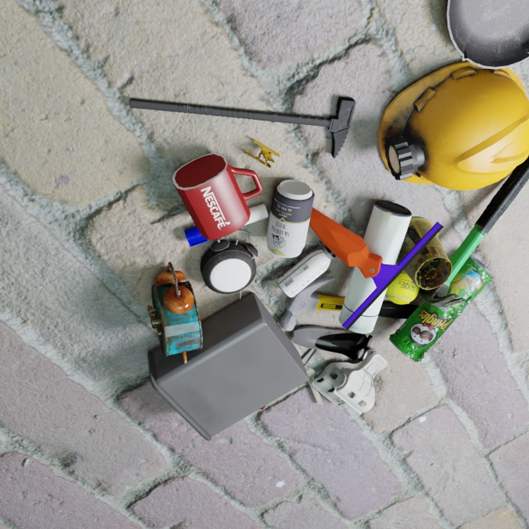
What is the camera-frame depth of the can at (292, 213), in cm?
107.7
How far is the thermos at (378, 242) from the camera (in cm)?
116.2
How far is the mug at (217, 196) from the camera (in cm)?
100.3
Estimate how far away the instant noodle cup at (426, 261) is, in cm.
117.0
